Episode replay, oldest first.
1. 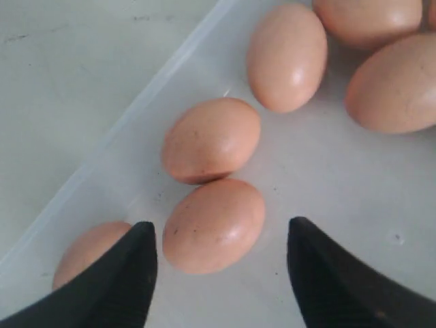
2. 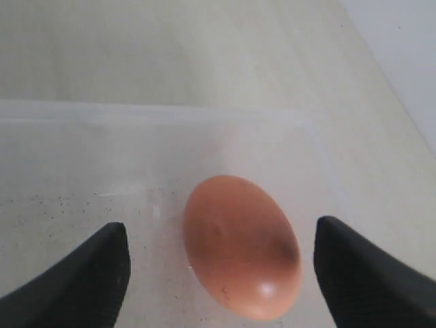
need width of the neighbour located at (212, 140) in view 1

about 2.1 in

